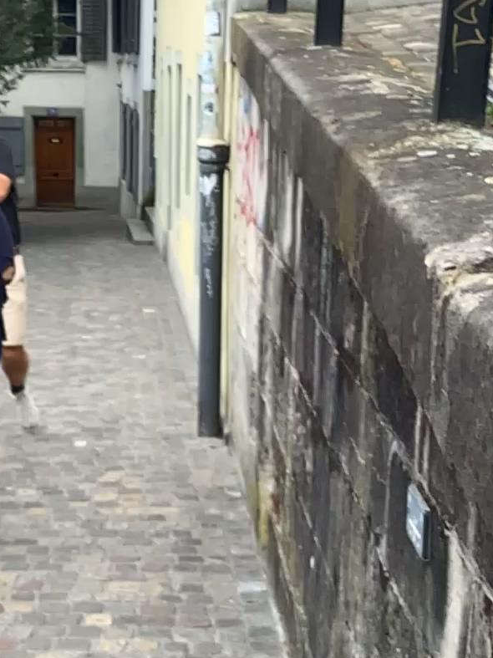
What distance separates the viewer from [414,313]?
143cm

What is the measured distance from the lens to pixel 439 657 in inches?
63.0

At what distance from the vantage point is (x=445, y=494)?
128cm

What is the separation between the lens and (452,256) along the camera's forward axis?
1411 mm

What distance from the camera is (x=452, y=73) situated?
2.20 m
